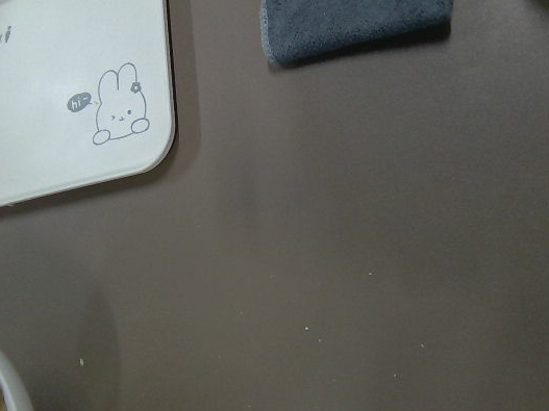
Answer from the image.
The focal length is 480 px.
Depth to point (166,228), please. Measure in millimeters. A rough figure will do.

370

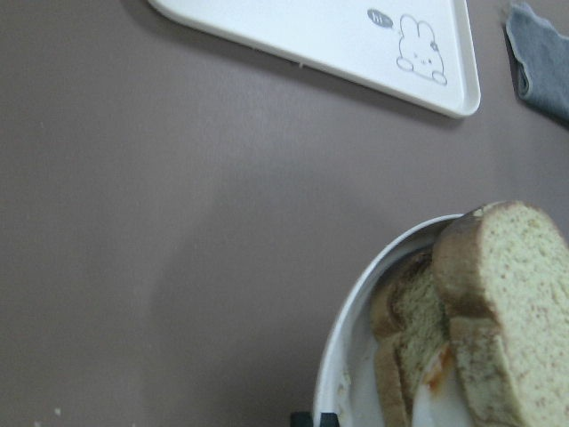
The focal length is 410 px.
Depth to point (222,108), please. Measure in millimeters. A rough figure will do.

269

